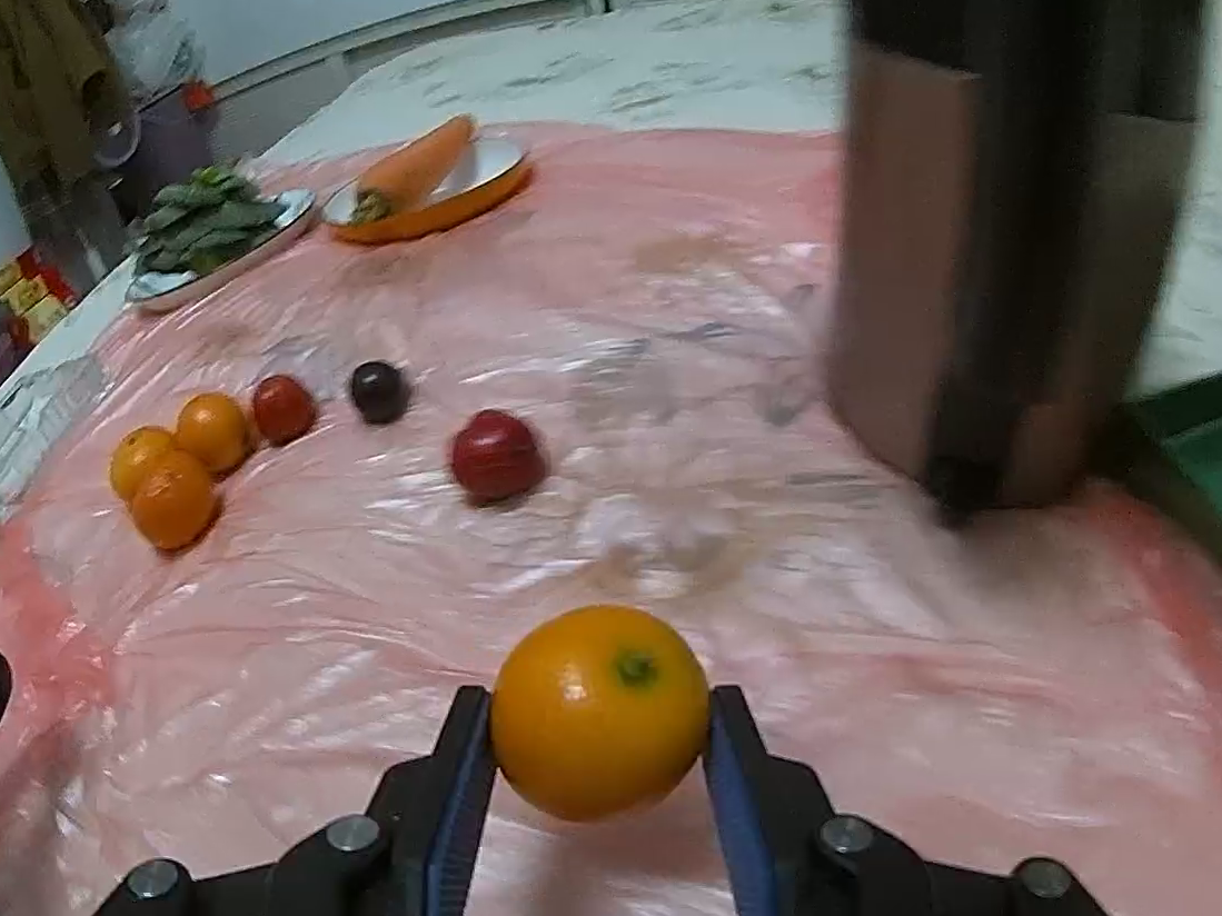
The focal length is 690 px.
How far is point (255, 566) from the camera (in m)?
0.242
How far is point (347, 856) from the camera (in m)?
0.072
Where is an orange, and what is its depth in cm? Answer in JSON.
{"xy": [602, 700], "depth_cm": 10.0}
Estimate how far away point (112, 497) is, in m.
0.302
